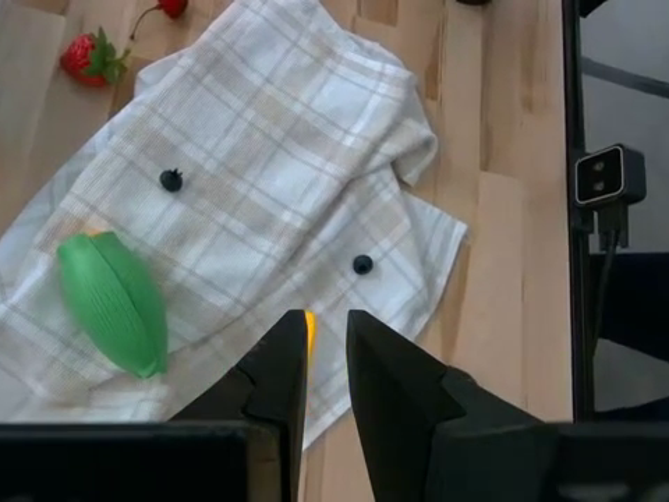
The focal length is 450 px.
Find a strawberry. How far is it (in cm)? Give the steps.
Position in the image: (92, 64)
Endpoints: (78, 81), (110, 43)
Span in pixels = √((110 - 78)² + (81 - 43)²) = 50 px
Physical span ≈ 3.4 cm
Distance from the camera = focal length · physical span / span in pixels = 450 · 3.4 / 50 = 30.6 cm
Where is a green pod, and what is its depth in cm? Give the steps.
Position in the image: (114, 301)
Endpoints: (71, 238), (165, 368)
Span in pixels = √((165 - 71)² + (368 - 238)²) = 160 px
Physical span ≈ 9.1 cm
Distance from the camera = focal length · physical span / span in pixels = 450 · 9.1 / 160 = 25.6 cm
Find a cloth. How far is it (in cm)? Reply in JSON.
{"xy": [279, 110], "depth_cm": 34.1}
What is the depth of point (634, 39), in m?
1.715
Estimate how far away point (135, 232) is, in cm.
28.6
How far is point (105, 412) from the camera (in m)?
0.262
